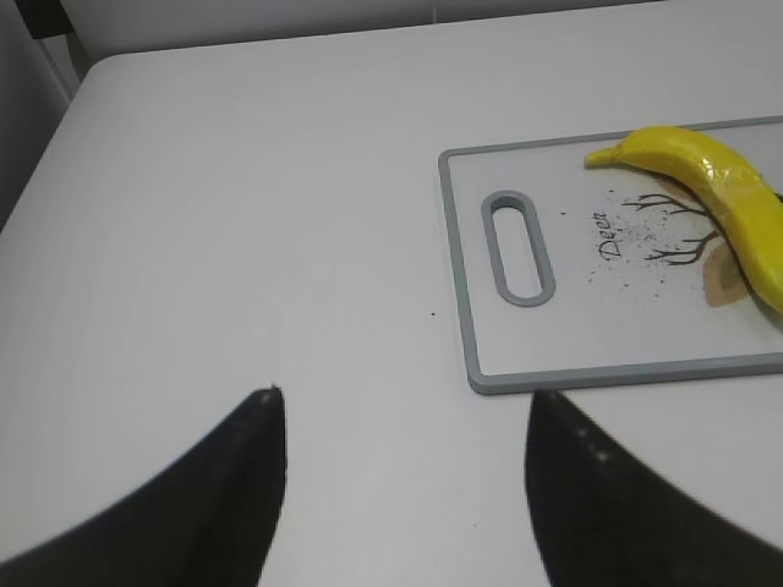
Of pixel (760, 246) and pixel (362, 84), pixel (362, 84) is lower.
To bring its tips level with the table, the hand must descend 22.5 cm.
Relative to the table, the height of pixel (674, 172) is 1.7 cm.
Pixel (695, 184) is 1.8 cm above the table.
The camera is 33.9 cm above the table.
